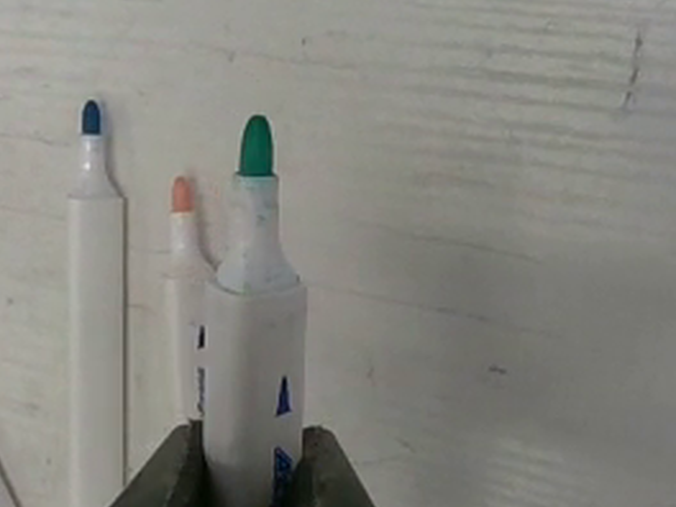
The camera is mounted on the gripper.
- between the spot at pixel [569, 3] and the spot at pixel [218, 418] which is further from camera
A: the spot at pixel [569, 3]
B: the spot at pixel [218, 418]
- A
- For this image, determine the depth of the spot at pixel [620, 157].
A: 7.4 inches
B: 3.4 inches
- A
- I need the actual distance from the spot at pixel [536, 142] to the spot at pixel [541, 426], not the on-screen one.
A: 1.5 inches
B: 2.2 inches
- B
- What is the depth value of the spot at pixel [541, 426]?
A: 27.3 inches
B: 14.6 inches
C: 51.0 inches
D: 7.8 inches
- D
- What is the direct line distance between the spot at pixel [620, 157] and the spot at pixel [218, 16]?
A: 5.9 inches
B: 3.4 inches
- B
